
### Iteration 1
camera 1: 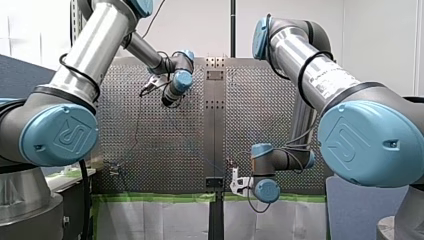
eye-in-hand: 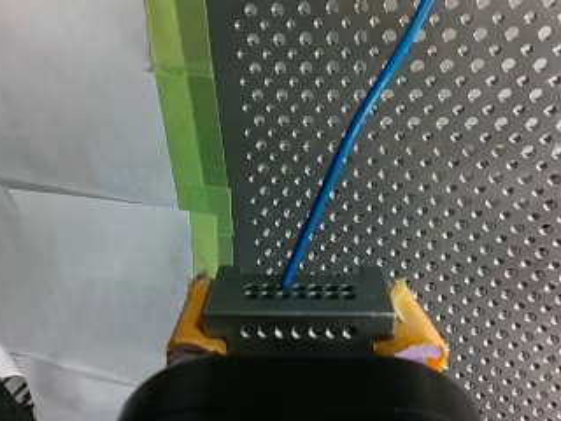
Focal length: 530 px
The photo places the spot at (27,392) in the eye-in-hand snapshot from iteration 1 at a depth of 27.6 inches.
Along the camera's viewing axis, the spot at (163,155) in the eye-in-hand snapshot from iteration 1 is 18.1 inches out.

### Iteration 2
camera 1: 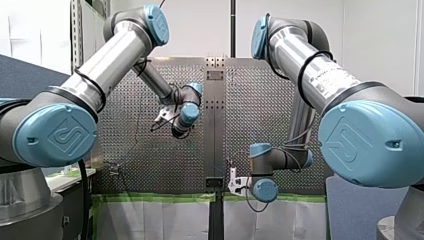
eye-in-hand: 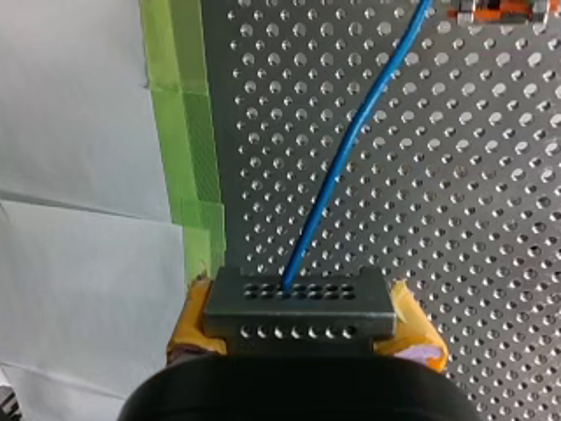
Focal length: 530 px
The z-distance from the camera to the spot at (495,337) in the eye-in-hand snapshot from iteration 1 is 17.5 inches.
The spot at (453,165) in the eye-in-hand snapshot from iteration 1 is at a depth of 15.6 inches.
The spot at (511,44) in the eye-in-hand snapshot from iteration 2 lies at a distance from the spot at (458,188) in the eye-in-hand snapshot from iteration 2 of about 4.1 inches.
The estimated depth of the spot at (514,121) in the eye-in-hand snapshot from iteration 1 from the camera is 14.6 inches.
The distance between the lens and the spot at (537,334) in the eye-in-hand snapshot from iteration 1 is 17.1 inches.
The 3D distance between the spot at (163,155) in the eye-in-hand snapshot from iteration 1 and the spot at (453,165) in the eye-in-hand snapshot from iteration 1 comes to 9.4 inches.
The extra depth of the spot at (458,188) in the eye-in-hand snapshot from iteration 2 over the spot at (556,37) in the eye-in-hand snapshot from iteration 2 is 2.2 inches.
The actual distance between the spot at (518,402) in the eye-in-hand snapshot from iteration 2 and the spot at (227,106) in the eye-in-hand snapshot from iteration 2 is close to 14.2 inches.
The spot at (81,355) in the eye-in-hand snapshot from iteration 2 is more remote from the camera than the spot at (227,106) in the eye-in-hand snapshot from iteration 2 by 7.3 inches.
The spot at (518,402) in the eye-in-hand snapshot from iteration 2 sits 18.2 inches from the camera.
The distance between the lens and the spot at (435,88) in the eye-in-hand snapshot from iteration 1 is 14.8 inches.
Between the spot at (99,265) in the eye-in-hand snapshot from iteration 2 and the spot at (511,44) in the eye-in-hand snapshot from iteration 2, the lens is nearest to the spot at (511,44) in the eye-in-hand snapshot from iteration 2.
